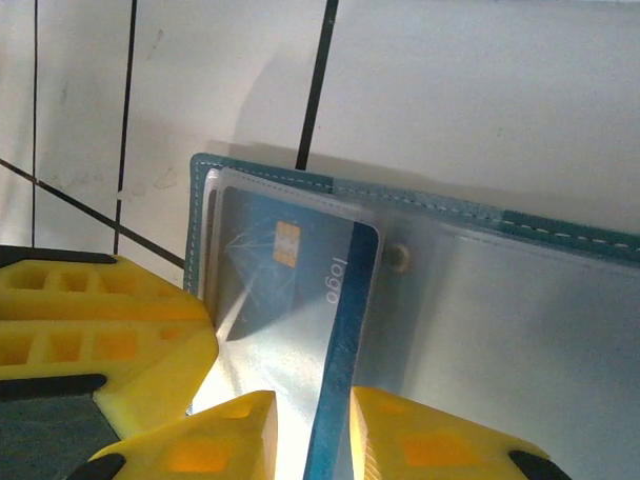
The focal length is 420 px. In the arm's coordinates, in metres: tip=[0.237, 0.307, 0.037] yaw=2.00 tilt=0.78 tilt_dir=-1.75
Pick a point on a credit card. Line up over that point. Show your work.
Credit card: at (283, 305)
Spot straight below the gripper: (349, 390)
Gap right in the image ≈ -0.021 m
Gap up in the image ≈ 0.019 m
Image right, in the arm's axes = (cos(yaw), sin(yaw)) = (cos(2.00), sin(2.00)) = (-0.416, 0.909)
Image up, in the arm's axes = (-sin(yaw), cos(yaw)) = (-0.909, -0.416)
Move = gap right × image right + gap up × image up = -0.021 × (-0.416, 0.909) + 0.019 × (-0.909, -0.416) = (-0.009, -0.027) m
Goal = tip + move = (0.237, 0.307) + (-0.009, -0.027) = (0.228, 0.280) m
Distance to move = √((-0.009)² + (-0.027)²) = 0.028 m
Already lined up (within 0.02 m)? 0.028 ≥ 0.02, so no
